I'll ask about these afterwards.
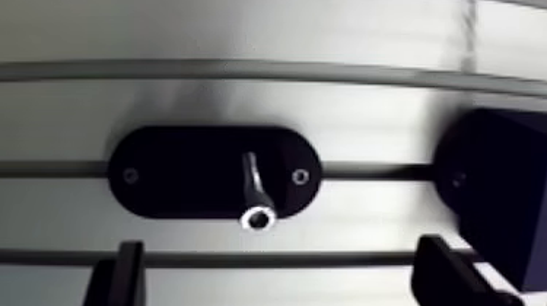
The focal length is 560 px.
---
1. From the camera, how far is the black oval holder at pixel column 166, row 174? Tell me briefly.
Somewhere near 25.6 centimetres.
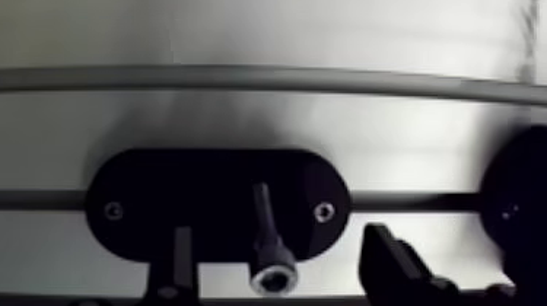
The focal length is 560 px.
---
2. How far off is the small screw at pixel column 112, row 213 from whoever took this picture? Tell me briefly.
Around 20.6 centimetres.
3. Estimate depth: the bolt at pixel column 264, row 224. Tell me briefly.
About 18.9 centimetres from the camera.
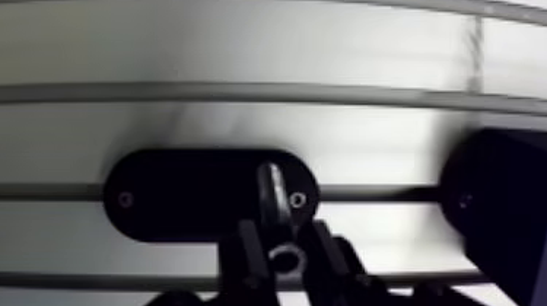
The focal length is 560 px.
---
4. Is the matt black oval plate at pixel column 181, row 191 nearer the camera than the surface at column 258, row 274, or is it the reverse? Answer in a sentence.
That would be the surface at column 258, row 274.
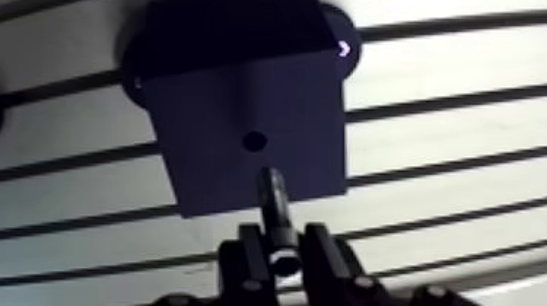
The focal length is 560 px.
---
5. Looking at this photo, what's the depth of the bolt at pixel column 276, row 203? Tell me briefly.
Estimated at 19.0 centimetres.
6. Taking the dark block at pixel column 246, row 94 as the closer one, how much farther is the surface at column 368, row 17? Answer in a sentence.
It's 6.2 centimetres deeper.
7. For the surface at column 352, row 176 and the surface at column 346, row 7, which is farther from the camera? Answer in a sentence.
It's the surface at column 352, row 176.
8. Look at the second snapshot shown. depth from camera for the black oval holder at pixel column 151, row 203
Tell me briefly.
Depth: 20.8 centimetres.
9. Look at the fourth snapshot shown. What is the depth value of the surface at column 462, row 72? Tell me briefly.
Roughly 29.6 centimetres.
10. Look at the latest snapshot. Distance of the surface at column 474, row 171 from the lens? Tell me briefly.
34.6 centimetres.
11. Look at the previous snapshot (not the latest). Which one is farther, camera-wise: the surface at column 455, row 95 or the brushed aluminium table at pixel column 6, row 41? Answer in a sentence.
The surface at column 455, row 95 is further.
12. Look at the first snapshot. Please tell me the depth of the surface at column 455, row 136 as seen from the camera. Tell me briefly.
Around 29.3 centimetres.
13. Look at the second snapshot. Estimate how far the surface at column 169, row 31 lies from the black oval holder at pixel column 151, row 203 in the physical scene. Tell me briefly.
About 6.5 centimetres apart.
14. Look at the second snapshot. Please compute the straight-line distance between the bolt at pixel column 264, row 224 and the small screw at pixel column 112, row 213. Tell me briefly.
About 6.0 centimetres, straight-line.
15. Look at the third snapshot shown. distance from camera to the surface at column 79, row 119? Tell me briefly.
Around 25.7 centimetres.
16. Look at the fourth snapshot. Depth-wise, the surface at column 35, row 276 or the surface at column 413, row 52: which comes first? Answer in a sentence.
The surface at column 413, row 52 is nearer.
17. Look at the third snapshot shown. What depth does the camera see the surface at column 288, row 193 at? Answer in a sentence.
I'd estimate 26.9 centimetres.
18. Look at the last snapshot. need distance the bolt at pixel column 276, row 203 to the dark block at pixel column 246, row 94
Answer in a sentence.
I'd say 4.4 centimetres.
